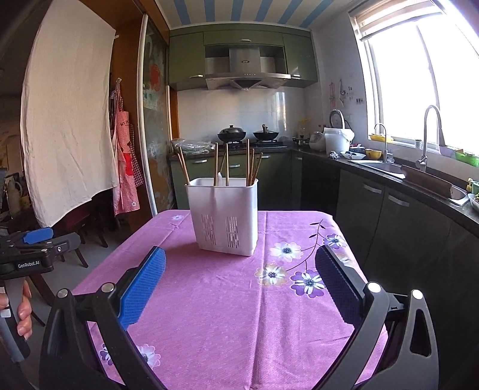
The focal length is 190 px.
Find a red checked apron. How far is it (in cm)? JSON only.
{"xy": [125, 196], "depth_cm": 119.6}
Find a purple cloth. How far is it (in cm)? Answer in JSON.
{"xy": [221, 321], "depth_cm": 23.3}
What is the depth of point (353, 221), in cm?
93.3
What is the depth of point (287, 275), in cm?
32.0
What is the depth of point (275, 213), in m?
0.59
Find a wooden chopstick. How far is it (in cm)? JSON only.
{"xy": [215, 184], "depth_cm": 36.2}
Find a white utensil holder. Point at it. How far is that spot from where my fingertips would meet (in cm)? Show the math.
Where the fingertips would meet: pixel (239, 248), depth: about 12.9 cm
White utensil holder: pixel (223, 213), depth: about 36.2 cm
Ahead = object depth - fingertip depth = 36.2 - 12.9 = 23.3 cm
Right of the fingertips: about -2.9 cm
Down from the fingertips: about -0.7 cm
Total distance = sqrt(ahead^2 + right^2 + down^2) = sqrt(23.3^2 + (-2.9)^2 + (-0.7)^2) = 23.5 cm
